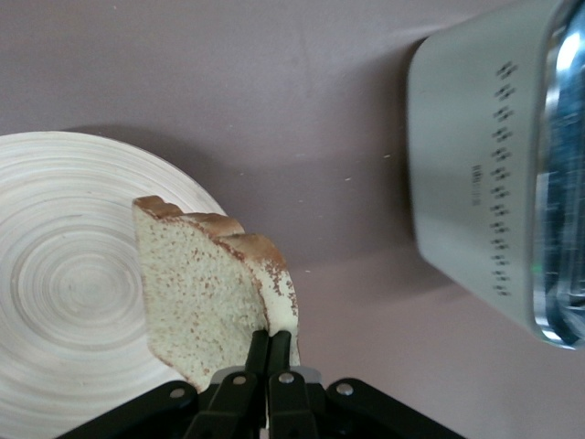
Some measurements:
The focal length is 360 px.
Q1. Is the plate at (69,274) nearer than 20 cm to the camera or not?
A1. No

Q2. Could you work out the distance between the toaster at (483,175) and the plate at (69,274)? Tell me briefly.
A2. The toaster at (483,175) and the plate at (69,274) are 36.8 cm apart.

Q3. how far is it the bread at (213,288) to the surface at (205,91)
Tell me briefly.
A3. The surface at (205,91) lies at a distance from the bread at (213,288) of about 21.8 cm.

